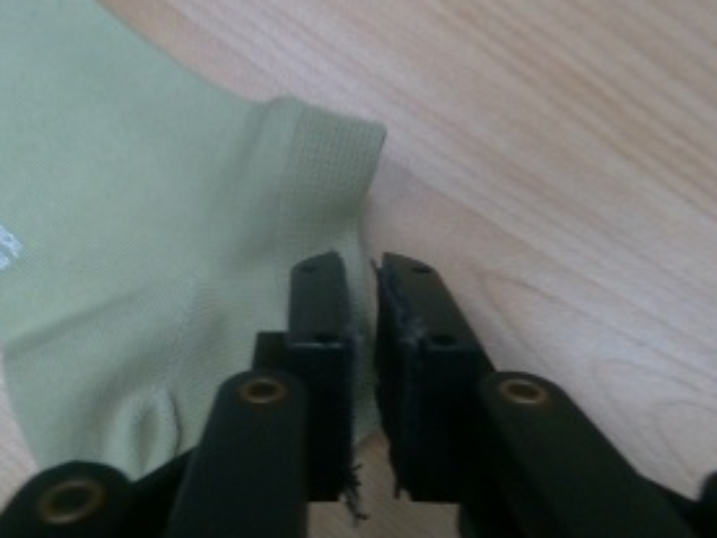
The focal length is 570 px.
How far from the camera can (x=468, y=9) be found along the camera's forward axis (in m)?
0.148

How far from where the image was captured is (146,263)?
11.0 cm

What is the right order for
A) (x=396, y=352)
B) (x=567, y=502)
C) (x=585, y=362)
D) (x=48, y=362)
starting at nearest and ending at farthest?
1. (x=567, y=502)
2. (x=396, y=352)
3. (x=48, y=362)
4. (x=585, y=362)

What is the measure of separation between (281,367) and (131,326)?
0.036m

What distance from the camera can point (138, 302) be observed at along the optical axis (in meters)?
0.101

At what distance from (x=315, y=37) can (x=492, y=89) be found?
0.150 feet

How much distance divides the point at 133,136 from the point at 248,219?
44 millimetres

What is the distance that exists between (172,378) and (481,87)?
0.101 metres

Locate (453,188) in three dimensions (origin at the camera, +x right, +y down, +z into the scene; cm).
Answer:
(2.2, -1.9, 13.6)

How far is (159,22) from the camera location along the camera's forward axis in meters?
0.140

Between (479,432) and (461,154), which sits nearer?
(479,432)

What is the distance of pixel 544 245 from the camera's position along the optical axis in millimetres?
135

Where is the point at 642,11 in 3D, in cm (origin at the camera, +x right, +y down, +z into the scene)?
(7.2, -6.6, 15.3)

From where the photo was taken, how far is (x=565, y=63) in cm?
14.7

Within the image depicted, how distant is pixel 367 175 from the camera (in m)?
0.106

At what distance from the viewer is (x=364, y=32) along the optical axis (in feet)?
0.472

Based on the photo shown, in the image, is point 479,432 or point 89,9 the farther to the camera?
point 89,9

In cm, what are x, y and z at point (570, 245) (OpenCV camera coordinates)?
(4.8, -0.5, 13.5)

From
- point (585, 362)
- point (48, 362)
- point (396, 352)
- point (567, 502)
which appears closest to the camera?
point (567, 502)

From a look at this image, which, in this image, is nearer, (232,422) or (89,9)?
(232,422)

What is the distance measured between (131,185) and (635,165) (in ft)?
0.391

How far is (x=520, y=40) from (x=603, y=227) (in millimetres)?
52

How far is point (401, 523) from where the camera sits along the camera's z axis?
11.7cm
